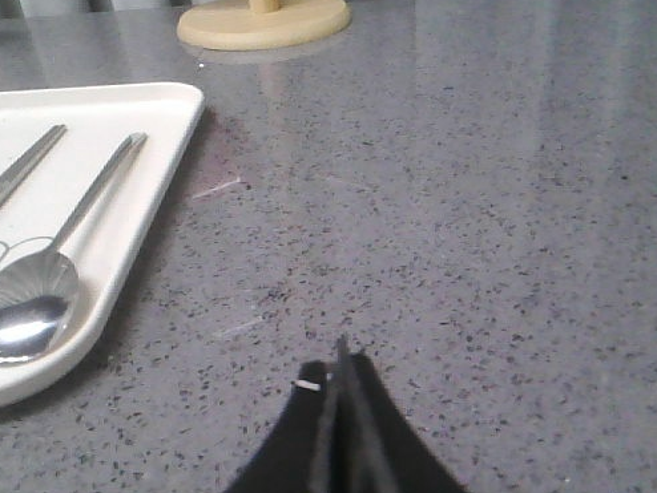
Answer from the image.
[request] Tell which is farther away: the spoon @ (40, 287) or the point at (459, 95). Answer in a sentence. It may not be in the frame, in which case answer "can't see it".
[reply] In terms of distance to the camera, between the spoon @ (40, 287) and the point at (459, 95) the larger belongs to the point at (459, 95).
[request] What distance is the point at (366, 29) from the camera at (centimeters)? Answer in a sentence.
[reply] Relative to the camera, the point at (366, 29) sits at a depth of 52.9 cm.
